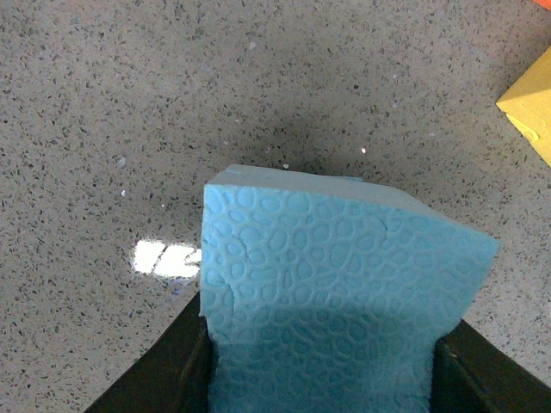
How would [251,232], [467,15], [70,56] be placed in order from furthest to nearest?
[467,15] > [70,56] > [251,232]

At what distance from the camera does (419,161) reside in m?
0.205

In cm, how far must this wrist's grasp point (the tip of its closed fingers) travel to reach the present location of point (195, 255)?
11.3

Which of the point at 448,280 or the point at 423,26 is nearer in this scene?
the point at 448,280

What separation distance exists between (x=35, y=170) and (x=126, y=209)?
0.168 ft

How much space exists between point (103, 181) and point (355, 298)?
6.64 inches

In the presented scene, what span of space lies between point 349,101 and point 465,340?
0.518ft

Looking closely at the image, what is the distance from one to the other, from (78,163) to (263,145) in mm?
102

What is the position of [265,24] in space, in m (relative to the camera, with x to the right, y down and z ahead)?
(-0.005, -0.105, 0.192)

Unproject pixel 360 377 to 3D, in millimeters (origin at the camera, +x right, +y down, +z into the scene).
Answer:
(18, 34, 70)

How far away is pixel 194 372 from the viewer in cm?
6.2

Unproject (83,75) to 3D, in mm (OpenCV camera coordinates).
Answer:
(-103, -74, 184)

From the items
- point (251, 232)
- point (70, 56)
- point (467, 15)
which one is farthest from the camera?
point (467, 15)

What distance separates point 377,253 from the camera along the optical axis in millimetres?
67

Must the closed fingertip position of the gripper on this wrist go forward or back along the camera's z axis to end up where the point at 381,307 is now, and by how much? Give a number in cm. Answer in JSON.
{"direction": "back", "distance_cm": 3.3}

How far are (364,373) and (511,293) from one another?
0.643 feet

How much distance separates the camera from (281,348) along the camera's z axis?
0.225ft

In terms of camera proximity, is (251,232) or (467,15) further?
(467,15)

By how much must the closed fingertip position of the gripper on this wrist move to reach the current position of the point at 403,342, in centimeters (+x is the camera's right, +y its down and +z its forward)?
(1.6, 0.9, -3.2)

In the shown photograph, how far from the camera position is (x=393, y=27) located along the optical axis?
0.655 feet

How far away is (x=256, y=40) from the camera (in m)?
0.193

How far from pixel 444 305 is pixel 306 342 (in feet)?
0.096

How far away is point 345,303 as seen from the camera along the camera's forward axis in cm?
6.8

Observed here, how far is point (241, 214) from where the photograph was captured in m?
0.065

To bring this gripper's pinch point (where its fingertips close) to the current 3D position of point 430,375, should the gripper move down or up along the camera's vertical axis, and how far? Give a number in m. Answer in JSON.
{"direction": "down", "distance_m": 0.017}

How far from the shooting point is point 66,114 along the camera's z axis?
184mm

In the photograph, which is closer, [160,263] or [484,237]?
[484,237]
